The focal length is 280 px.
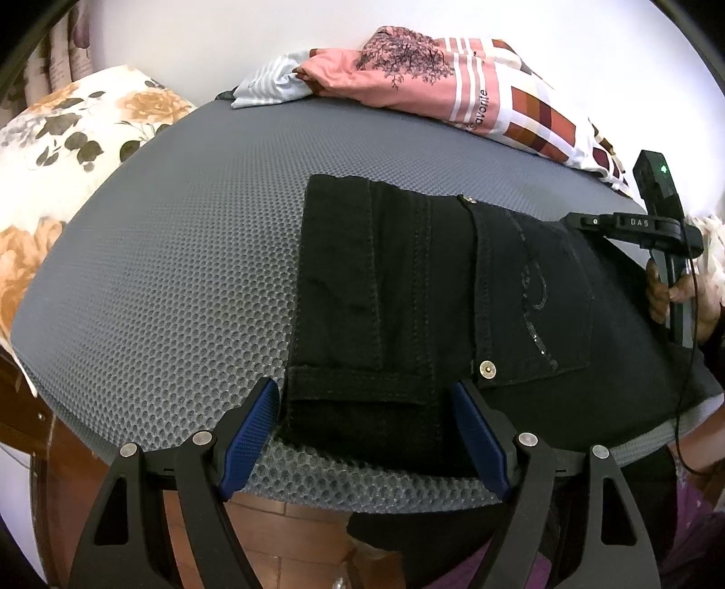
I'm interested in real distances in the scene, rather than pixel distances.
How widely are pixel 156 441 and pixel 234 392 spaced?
6.0 centimetres

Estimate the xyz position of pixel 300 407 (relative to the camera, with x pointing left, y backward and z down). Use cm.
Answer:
(2.5, -10.0, 3.9)

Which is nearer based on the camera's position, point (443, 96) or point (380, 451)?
point (380, 451)

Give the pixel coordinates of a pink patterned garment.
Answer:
(408, 64)

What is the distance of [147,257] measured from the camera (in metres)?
0.177

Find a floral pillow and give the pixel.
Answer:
(68, 150)

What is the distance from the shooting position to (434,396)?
0.115 m

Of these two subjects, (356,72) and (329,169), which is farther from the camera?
(356,72)

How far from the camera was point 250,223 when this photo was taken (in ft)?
0.676

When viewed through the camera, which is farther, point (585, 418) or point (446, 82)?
point (446, 82)

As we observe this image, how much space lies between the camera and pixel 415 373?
0.389 ft

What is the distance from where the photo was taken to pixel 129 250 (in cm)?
17.9

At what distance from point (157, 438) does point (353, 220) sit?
6.53 inches

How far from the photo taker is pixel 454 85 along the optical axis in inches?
12.77

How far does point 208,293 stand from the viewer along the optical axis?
0.165 meters

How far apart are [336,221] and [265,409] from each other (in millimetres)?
97

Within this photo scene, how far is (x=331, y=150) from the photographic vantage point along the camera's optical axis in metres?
0.289

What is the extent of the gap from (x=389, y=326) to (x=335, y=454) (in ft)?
0.220

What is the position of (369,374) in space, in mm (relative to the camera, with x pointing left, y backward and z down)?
(-2, -110, 28)
